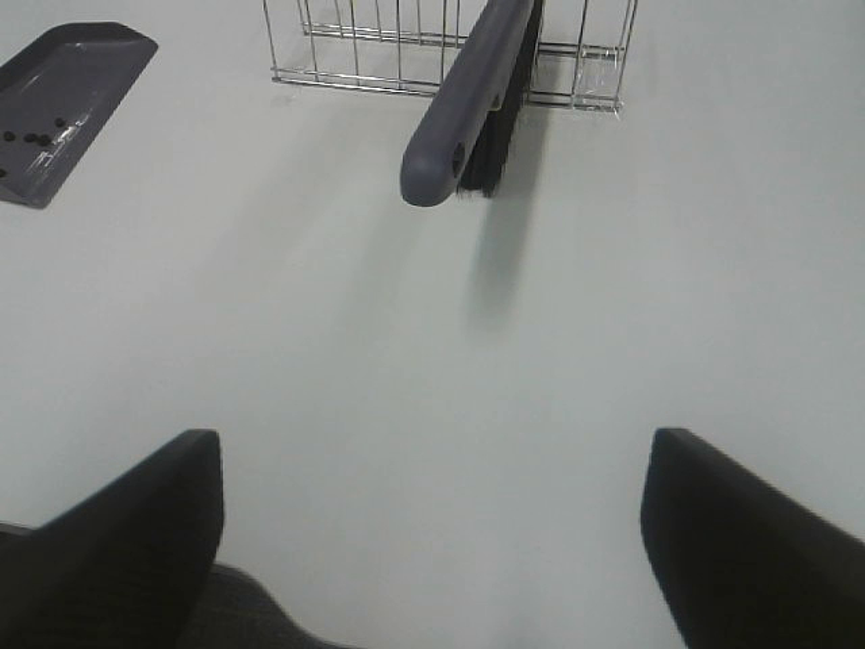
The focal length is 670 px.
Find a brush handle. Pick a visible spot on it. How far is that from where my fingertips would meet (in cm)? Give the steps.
Where the fingertips would meet: at (433, 477), depth: about 12.0 cm
Brush handle: at (473, 88), depth: about 37.3 cm
Ahead = object depth - fingertip depth = 37.3 - 12.0 = 25.3 cm
Right of the fingertips: about 2.2 cm
Down from the fingertips: about -14.8 cm
Distance = sqrt(ahead^2 + right^2 + down^2) = sqrt(25.3^2 + 2.2^2 + (-14.8)^2) = 29.4 cm
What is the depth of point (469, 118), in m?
0.360
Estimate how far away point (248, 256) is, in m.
0.466
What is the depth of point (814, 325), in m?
0.430
